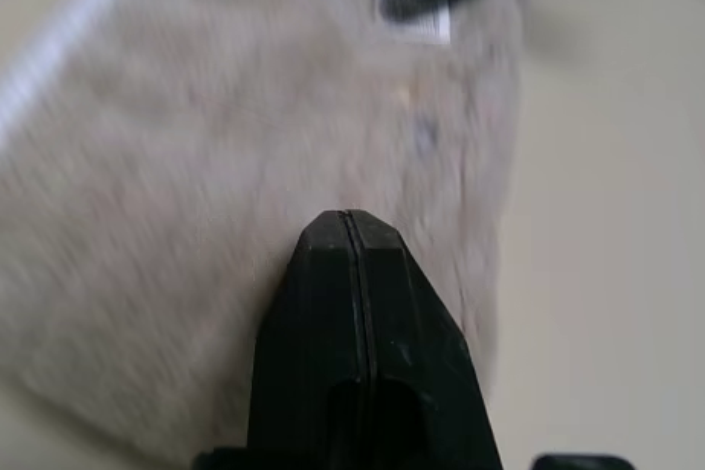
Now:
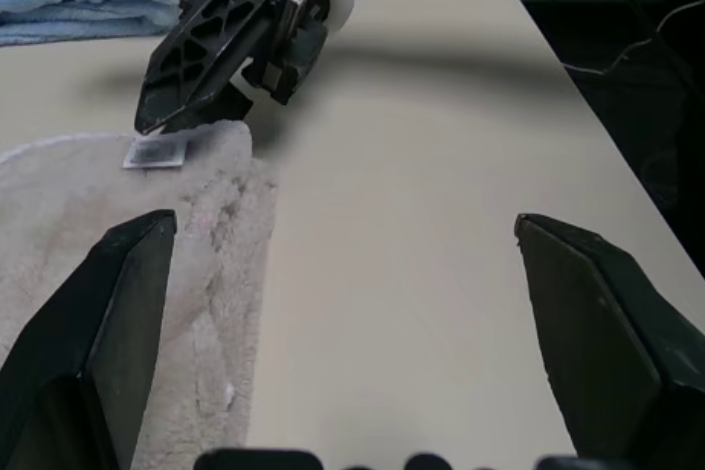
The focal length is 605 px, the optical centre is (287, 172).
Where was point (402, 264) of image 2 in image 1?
[675, 181]
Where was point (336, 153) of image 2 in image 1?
[583, 11]
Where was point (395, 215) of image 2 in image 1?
[665, 113]
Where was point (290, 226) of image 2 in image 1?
[524, 95]
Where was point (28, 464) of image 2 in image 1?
on the gripper
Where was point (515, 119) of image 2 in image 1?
out of view
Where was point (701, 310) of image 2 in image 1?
out of view
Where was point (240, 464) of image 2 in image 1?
on the gripper
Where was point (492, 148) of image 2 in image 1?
out of view
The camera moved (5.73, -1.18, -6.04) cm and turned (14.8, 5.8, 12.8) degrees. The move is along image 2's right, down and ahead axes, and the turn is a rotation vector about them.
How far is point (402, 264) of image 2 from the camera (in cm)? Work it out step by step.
Match in image 1: (675, 181)
Lens distortion: small
Corrected for the turn = (675, 181) rotated by (-14.8, -5.8, -12.8) degrees = (610, 257)
Parallax in x = 610 - 402 = 208 px
Pixels from centre = 610 - 287 = 323 px
Depth = (focal length × move right - pixels from centre × move ahead) / parallax = (605 × 5.73 - 323 × (-6.04)) / 208 = (3466.65 - (-1950.92)) / 208 = 5417.57 / 208 = 26.0 cm
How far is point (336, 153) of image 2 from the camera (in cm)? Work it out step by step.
Match in image 1: (583, 11)
Lens distortion: small
Corrected for the turn = (583, 11) rotated by (-14.8, -5.8, -12.8) degrees = (477, 123)
Parallax in x = 477 - 336 = 141 px
Pixels from centre = 477 - 287 = 190 px
Depth = (focal length × move right - pixels from centre × move ahead) / parallax = (605 × 5.73 - 190 × (-6.04)) / 141 = (3466.65 - (-1147.6)) / 141 = 4614.25 / 141 = 32.7 cm
